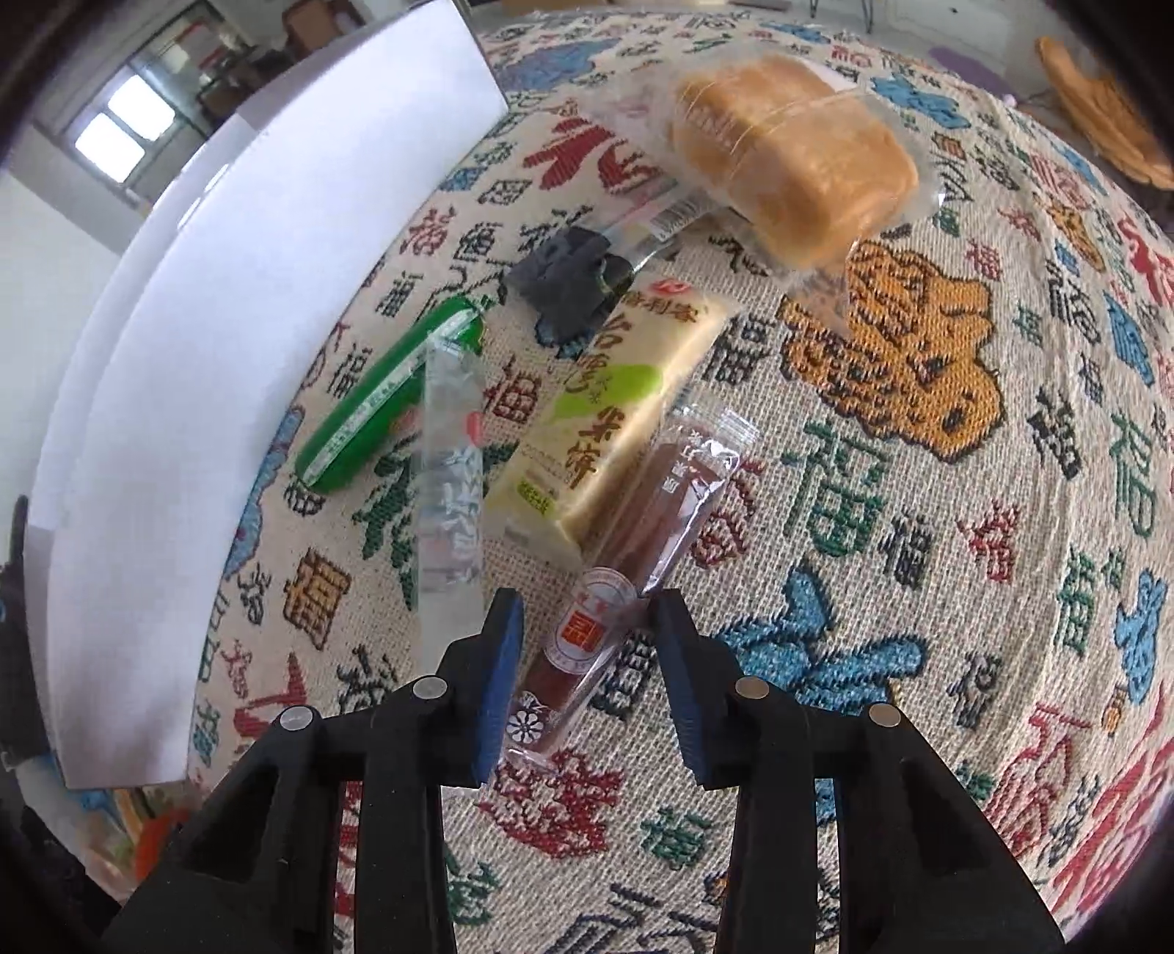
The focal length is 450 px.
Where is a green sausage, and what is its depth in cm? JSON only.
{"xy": [382, 397], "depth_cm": 15.2}
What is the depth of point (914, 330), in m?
0.125
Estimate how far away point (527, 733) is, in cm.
11.2
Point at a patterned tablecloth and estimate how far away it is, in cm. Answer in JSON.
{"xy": [954, 514], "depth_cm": 10.8}
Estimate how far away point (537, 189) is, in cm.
18.8
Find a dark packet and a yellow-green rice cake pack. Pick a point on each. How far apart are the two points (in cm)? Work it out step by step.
Dark packet: at (573, 279), depth ≈ 15.2 cm
Yellow-green rice cake pack: at (610, 426), depth ≈ 12.6 cm
Offset in the image plane ≈ 5.9 cm
Depth offset = 15.2 - 12.6 = 2.6 cm
Straight-line distance = √(offset in the image plane² + depth offset²) = √(5.9² + 2.6²) = 6.4 cm
